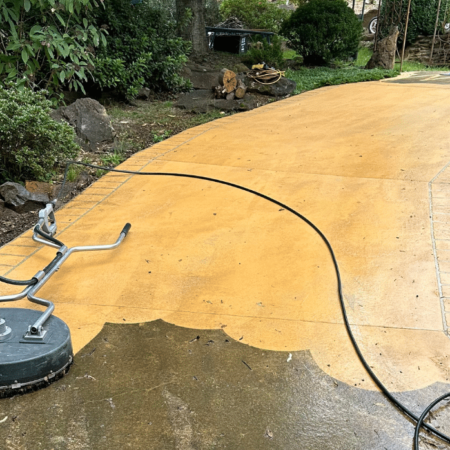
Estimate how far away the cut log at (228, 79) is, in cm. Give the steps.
Endpoints: (230, 70), (228, 93)
Real span: about 30.9 cm
Apparent span = sqrt((230 - 228)^2 + (93 - 70)^2) = 23 px
Focal length: about 620 px
Depth = focal length * real span / apparent span = 620 * 30.9 / 23 = 833.0 cm
